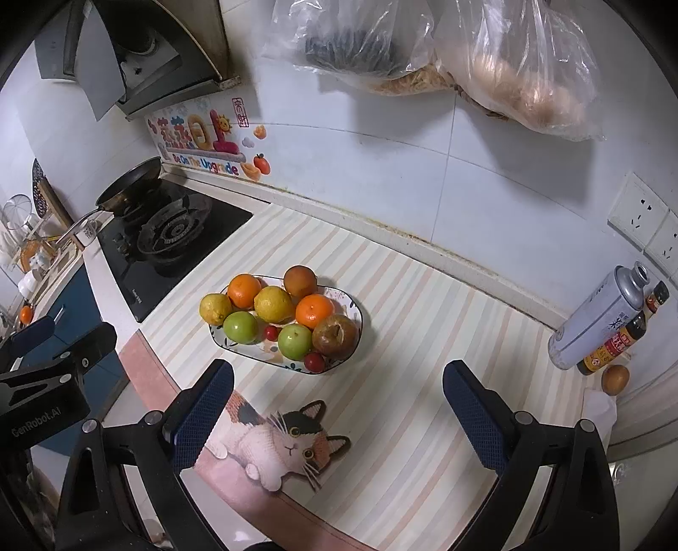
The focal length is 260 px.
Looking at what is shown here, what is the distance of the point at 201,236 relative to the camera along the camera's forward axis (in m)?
0.619

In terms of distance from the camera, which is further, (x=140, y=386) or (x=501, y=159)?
(x=140, y=386)

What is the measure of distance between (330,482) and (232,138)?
2.543ft

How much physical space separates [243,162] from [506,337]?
0.746 meters

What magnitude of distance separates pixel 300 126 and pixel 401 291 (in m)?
0.374

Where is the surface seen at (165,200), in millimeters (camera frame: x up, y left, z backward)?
(327, 638, -784)

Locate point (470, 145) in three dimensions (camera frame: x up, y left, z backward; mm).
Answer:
(199, -186, -290)

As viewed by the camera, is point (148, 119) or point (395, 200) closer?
point (395, 200)

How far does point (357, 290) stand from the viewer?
0.482 metres

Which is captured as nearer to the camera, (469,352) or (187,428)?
(187,428)

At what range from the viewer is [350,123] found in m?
0.379

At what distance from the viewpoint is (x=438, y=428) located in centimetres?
32.6

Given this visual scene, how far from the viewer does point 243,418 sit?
0.356m

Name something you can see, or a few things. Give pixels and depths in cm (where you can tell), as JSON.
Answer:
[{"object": "spray can", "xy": [598, 313]}, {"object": "small brown fruit", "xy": [615, 378]}, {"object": "sauce bottle", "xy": [623, 334]}, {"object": "oval patterned plate", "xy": [352, 308], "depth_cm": 43.2}]

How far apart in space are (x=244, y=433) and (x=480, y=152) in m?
0.539

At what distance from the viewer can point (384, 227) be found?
20.21 inches

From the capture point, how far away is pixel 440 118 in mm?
287

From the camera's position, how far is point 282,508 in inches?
10.58
